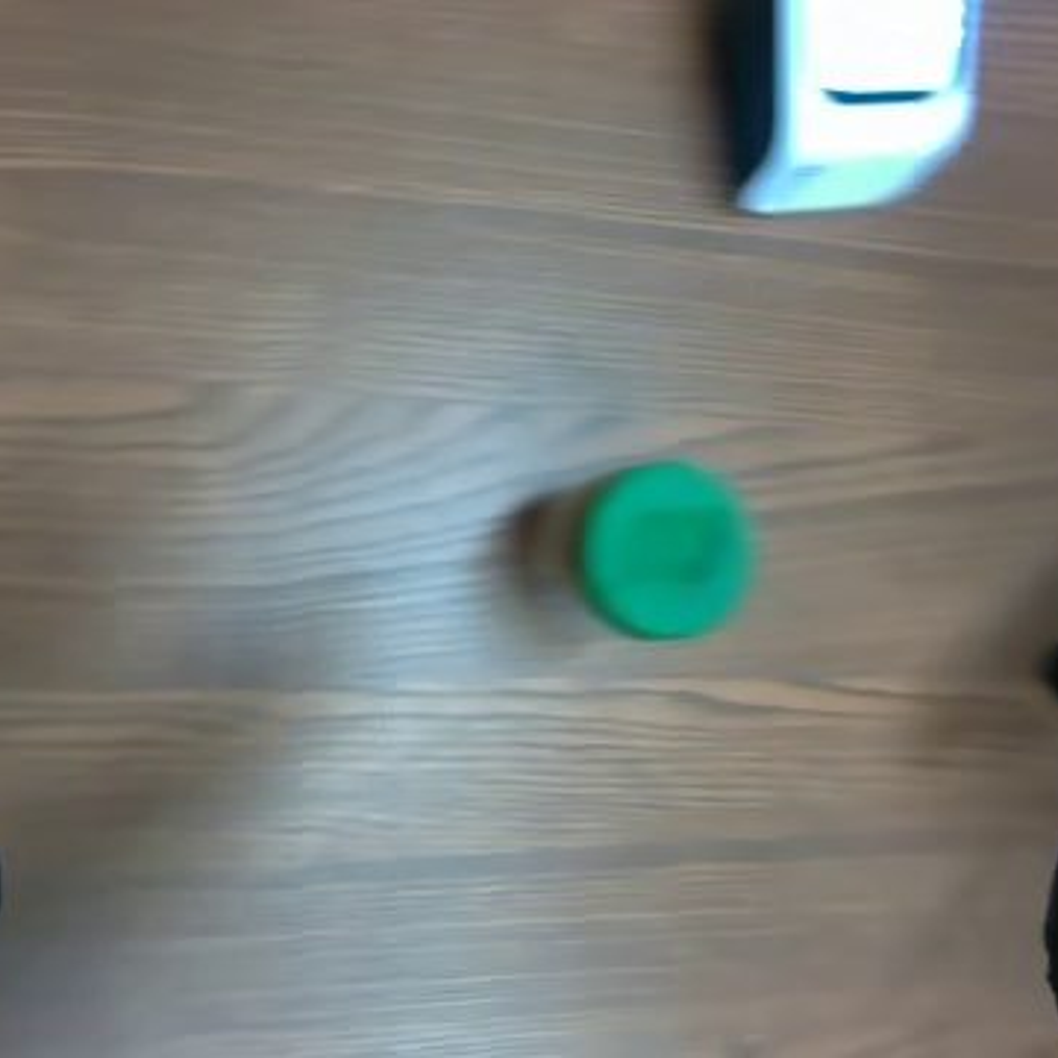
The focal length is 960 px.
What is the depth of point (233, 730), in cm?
38.4
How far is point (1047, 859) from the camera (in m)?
0.478
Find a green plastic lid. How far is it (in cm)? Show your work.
Position in the image: (662, 553)
Opposite edges: (665, 462), (665, 639)
Apparent size = 639 − 462 = 177 px
Real size ≈ 6.4 cm
Depth = focal length × real size / apparent size = 960 × 6.4 / 177 = 34.7 cm
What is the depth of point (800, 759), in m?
0.447
